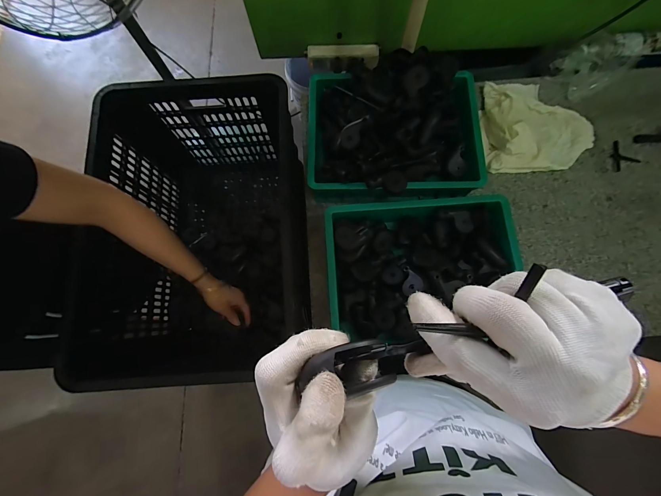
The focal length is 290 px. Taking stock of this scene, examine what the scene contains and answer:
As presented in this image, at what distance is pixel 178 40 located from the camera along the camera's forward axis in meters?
1.581

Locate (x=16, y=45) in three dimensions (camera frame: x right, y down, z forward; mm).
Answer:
(-1629, -1051, 1524)

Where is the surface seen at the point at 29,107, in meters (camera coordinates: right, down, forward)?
(-1.531, -0.716, 1.494)

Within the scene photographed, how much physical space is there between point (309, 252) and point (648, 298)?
64.1 centimetres

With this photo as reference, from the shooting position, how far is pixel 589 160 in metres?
0.650

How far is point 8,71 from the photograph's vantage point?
59.75 inches

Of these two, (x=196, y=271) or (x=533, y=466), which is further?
(x=196, y=271)

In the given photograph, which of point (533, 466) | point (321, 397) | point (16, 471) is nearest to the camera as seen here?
point (321, 397)

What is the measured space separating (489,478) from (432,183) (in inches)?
19.88

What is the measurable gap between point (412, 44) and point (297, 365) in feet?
2.188

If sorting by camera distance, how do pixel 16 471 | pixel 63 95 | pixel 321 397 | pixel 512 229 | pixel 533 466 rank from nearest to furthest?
pixel 321 397 → pixel 533 466 → pixel 512 229 → pixel 16 471 → pixel 63 95

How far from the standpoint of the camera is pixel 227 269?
0.723m

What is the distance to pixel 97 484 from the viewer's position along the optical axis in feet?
3.761

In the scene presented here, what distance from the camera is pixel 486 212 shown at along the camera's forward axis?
540mm

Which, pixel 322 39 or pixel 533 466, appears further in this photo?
pixel 322 39

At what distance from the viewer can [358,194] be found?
63.3 cm

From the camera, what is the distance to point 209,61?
1569mm

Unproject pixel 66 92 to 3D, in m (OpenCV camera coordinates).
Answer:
(-1.366, -0.804, 1.520)

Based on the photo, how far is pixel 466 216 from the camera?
0.552 meters

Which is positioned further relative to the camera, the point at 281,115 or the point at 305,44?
the point at 305,44

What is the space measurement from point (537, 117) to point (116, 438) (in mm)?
1809

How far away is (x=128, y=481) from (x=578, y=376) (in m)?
1.657

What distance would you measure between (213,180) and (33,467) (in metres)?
1.538
